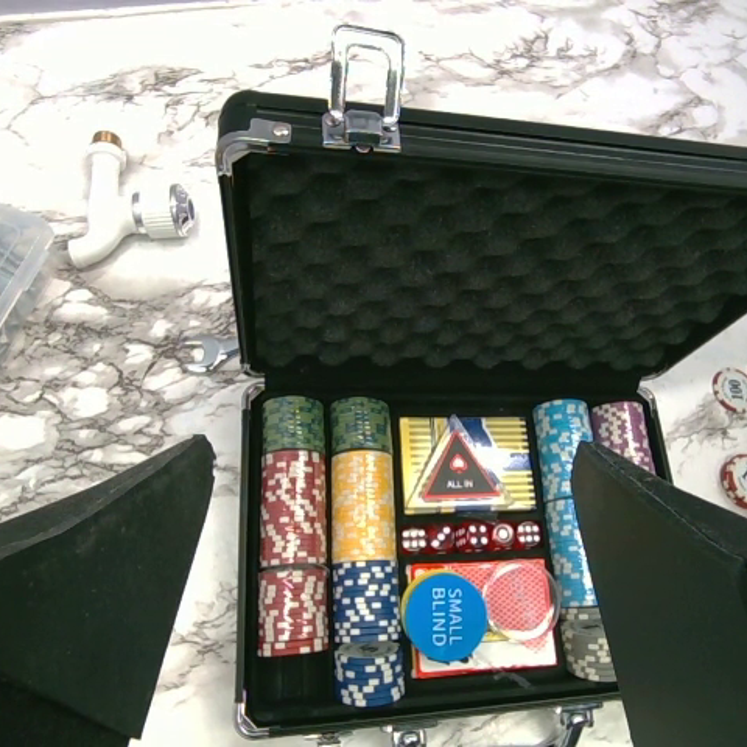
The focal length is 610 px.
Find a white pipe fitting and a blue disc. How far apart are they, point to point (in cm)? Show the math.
White pipe fitting: at (161, 213), depth ≈ 42.9 cm
Blue disc: at (445, 618), depth ≈ 36.2 cm
Difference across the image ≈ 32.7 cm
Depth difference = 42.9 - 36.2 = 6.7 cm
Total distance = √(difference across the image² + depth difference²) = √(32.7² + 6.7²) = 33.4 cm
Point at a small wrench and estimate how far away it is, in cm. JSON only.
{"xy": [217, 350], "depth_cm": 43.3}
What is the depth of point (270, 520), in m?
0.359
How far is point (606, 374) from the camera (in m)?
0.441
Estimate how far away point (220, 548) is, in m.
0.388
